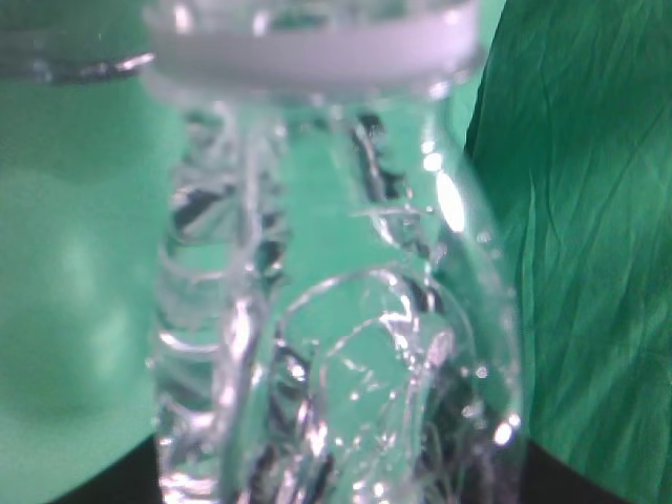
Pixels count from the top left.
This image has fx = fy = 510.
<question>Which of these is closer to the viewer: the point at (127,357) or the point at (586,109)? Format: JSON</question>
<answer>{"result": "point at (127,357)"}</answer>
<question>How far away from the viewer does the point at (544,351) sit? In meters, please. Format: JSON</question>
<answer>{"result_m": 0.377}</answer>
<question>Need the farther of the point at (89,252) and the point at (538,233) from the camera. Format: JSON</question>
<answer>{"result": "point at (538,233)"}</answer>
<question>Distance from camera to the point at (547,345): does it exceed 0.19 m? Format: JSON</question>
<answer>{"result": true}</answer>
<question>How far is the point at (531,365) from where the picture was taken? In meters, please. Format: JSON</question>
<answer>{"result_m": 0.377}</answer>
